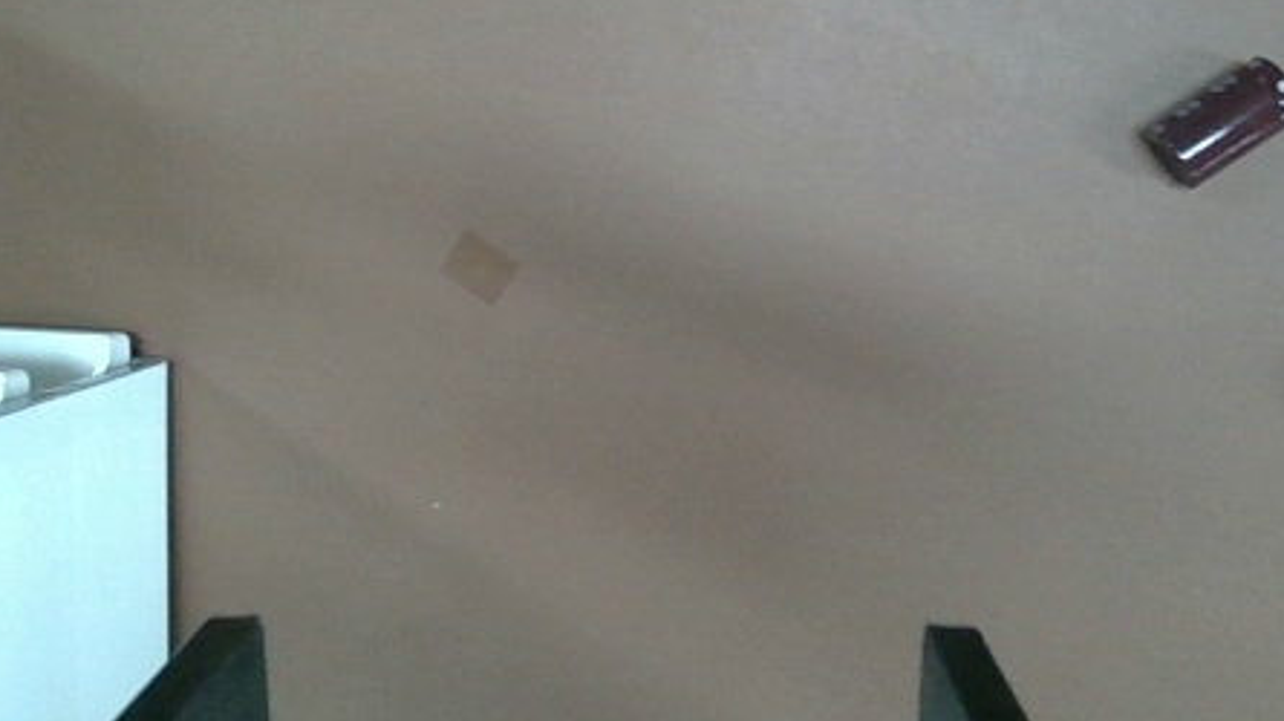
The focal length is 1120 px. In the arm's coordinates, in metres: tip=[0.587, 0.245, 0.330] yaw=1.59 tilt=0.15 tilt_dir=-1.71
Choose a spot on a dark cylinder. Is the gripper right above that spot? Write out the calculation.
Dark cylinder: pixel (1224, 119)
Where the gripper would land: (755, 308)
Error right in the image: about 0.186 m
Error up in the image: about 0.080 m
Image right, in the arm's axes = (cos(yaw), sin(yaw)) = (cos(1.59), sin(1.59)) = (-0.019, 1.000)
Image up, in the arm's axes = (-sin(yaw), cos(yaw)) = (-1.000, -0.019)
Move = error right * image right + error up * image up = 0.186 * (-0.019, 1.000) + 0.080 * (-1.000, -0.019) = (-0.084, 0.184) m
New position = tip + move = (0.587, 0.245) + (-0.084, 0.184) = (0.503, 0.429) m
Distance to move = sqrt((-0.084)^2 + 0.184^2) = 0.202 m
Lined up (within 0.02 m)? 0.202 >= 0.02, so no
